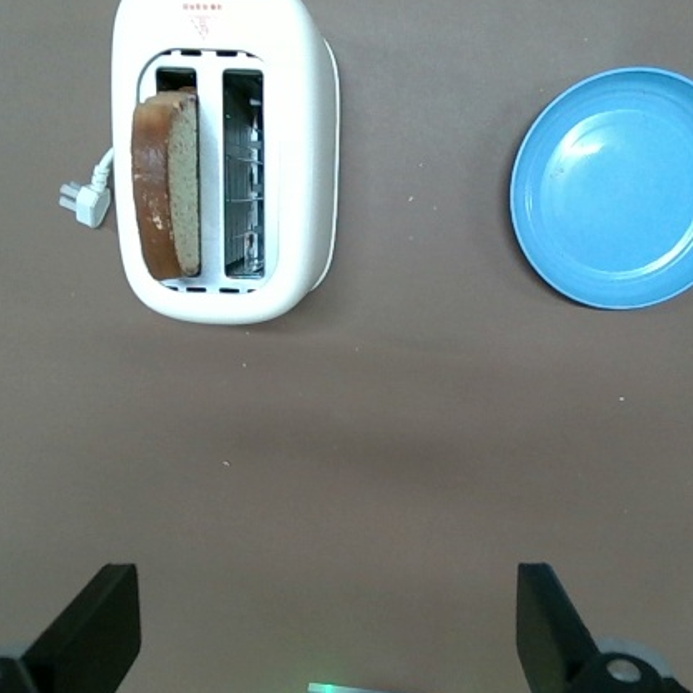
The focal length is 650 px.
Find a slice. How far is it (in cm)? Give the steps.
Position in the image: (163, 153)
Edge pixels: (163, 92), (167, 278)
Size in pixels = √((167 - 163)² + (278 - 92)²) = 186 px
Real size ≈ 10.3 cm
Distance from the camera = focal length × real size / size in pixels = 650 × 10.3 / 186 = 36.0 cm
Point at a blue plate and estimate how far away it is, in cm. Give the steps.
Position in the image: (629, 186)
Edge pixels: (629, 68), (629, 308)
Size in pixels = 308 - 68 = 240 px
Real size ≈ 19.7 cm
Distance from the camera = focal length × real size / size in pixels = 650 × 19.7 / 240 = 53.4 cm
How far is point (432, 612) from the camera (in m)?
0.650
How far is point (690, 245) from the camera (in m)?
0.554
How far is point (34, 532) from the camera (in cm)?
64.0
